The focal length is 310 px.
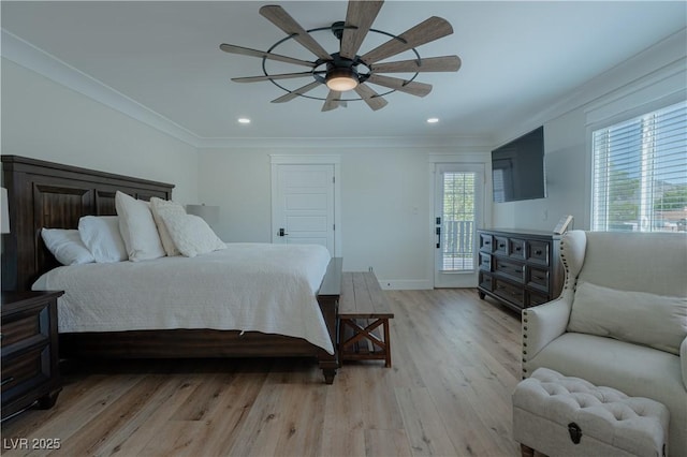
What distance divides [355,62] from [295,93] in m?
0.59

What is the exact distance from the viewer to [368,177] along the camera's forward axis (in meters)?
4.89

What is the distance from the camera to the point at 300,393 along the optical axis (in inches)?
80.6

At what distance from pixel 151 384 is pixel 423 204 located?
4.08 metres

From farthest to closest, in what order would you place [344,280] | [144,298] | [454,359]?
[344,280]
[454,359]
[144,298]

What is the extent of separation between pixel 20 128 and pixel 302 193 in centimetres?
315

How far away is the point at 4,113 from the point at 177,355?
2.09 m

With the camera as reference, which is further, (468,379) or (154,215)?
(154,215)

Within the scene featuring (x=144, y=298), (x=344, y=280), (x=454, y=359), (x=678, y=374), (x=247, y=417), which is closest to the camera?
(x=678, y=374)

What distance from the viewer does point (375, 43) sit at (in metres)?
2.14

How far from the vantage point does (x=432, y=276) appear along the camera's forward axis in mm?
4930

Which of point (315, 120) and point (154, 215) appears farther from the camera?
point (315, 120)

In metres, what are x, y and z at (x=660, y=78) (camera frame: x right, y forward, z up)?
(2.40, 2.31, 1.13)

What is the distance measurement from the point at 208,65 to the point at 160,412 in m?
2.51

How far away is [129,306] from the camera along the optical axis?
2.11m

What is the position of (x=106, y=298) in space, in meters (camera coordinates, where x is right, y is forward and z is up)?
(-1.63, 2.11, -0.48)

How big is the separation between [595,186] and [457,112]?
1.61 metres

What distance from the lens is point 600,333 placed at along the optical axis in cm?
178

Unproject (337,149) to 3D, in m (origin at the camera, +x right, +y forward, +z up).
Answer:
(-0.09, 4.85, 1.25)

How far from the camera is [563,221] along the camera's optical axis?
121 inches

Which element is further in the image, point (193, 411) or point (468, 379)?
point (468, 379)

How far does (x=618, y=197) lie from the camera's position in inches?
108

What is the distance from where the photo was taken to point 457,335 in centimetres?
300
